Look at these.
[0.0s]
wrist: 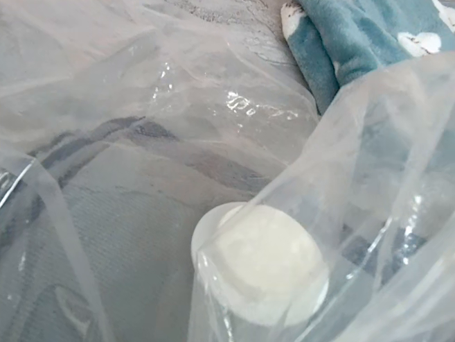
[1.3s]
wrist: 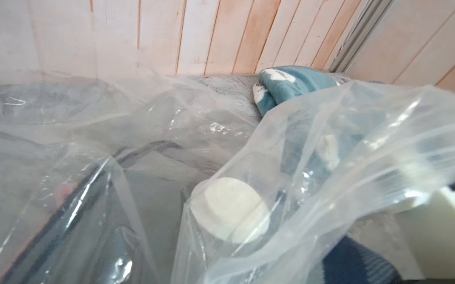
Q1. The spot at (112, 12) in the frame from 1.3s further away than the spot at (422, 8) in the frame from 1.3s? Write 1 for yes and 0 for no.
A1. 0

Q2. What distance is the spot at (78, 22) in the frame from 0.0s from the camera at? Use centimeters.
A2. 40.5

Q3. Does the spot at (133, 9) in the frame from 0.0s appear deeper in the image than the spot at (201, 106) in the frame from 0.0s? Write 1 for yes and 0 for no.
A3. 1

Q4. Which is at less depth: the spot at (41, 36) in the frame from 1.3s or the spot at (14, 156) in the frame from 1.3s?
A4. spot at (14, 156) in the frame from 1.3s

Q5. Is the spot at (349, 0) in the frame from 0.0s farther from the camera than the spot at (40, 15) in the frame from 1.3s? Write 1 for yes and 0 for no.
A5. 1

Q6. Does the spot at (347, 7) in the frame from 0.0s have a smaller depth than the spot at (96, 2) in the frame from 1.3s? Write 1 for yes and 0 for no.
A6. 0

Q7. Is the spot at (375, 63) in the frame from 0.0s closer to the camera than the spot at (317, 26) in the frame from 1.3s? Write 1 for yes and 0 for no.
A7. 1

